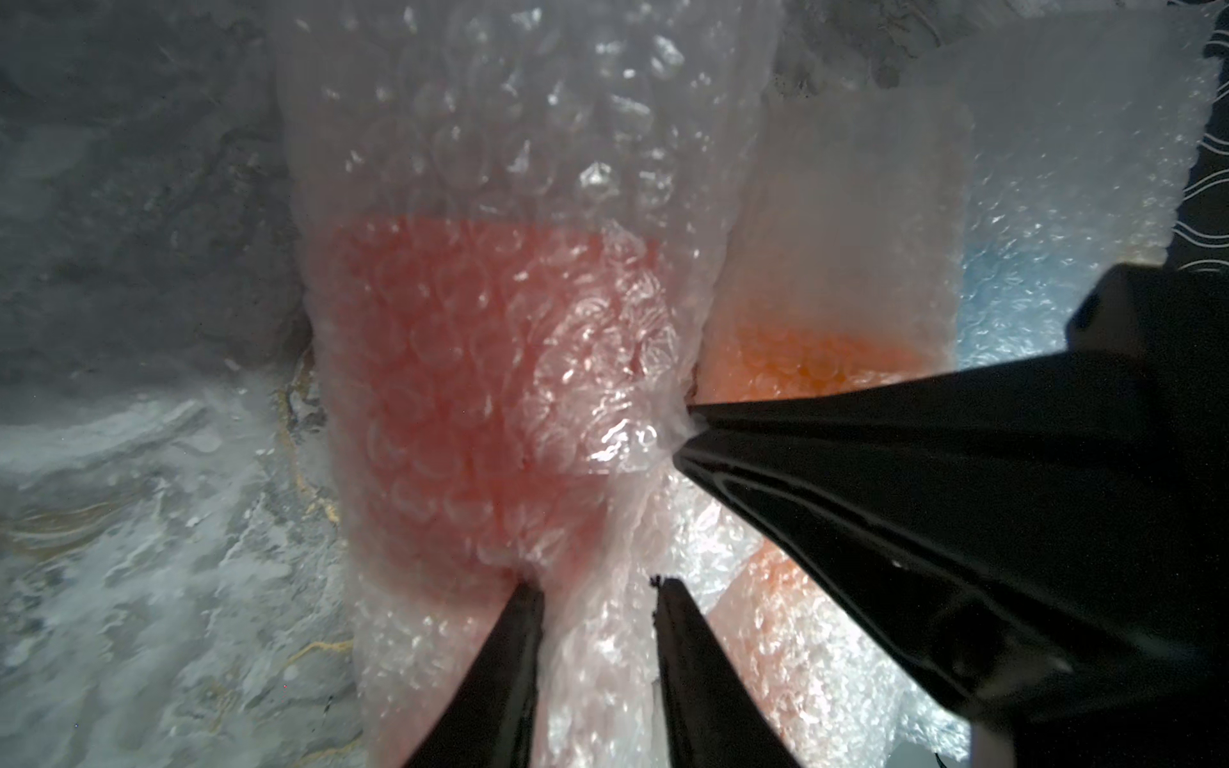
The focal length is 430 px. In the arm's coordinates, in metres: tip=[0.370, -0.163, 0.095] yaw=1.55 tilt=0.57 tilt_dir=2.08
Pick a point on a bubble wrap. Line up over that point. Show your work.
Bubble wrap: at (1085, 91)
Where the gripper would land: (501, 468)
Error right in the picture ≈ 0.222 m
Error up in the picture ≈ 0.136 m
Picture right, in the arm's axes = (cos(yaw), sin(yaw)) = (cos(1.55), sin(1.55)) = (0.021, 1.000)
Picture up, in the arm's axes = (-sin(yaw), cos(yaw)) = (-1.000, 0.021)
Move = error right × picture right + error up × picture up = 0.222 × (0.021, 1.000) + 0.136 × (-1.000, 0.021) = (-0.131, 0.225) m
New position = tip + move = (0.370, -0.163) + (-0.131, 0.225) = (0.239, 0.062) m
Length of the move = √((-0.131)² + 0.225²) = 0.260 m
Lined up already (within 0.02 m)? 0.260 ≥ 0.02, so no
